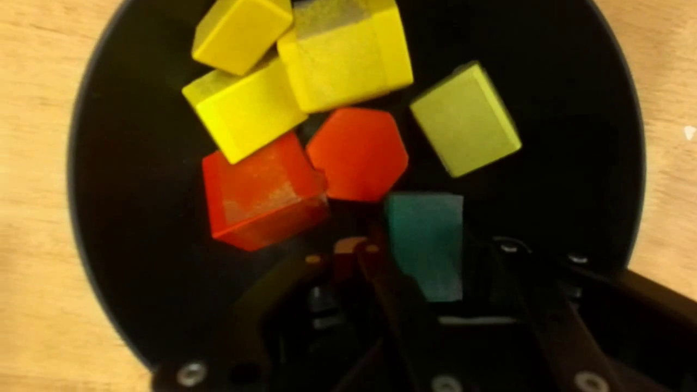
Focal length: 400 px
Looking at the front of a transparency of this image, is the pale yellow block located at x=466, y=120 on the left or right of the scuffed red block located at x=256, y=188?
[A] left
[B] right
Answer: B
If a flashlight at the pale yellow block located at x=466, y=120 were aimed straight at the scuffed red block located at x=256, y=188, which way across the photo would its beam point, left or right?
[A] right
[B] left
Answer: B
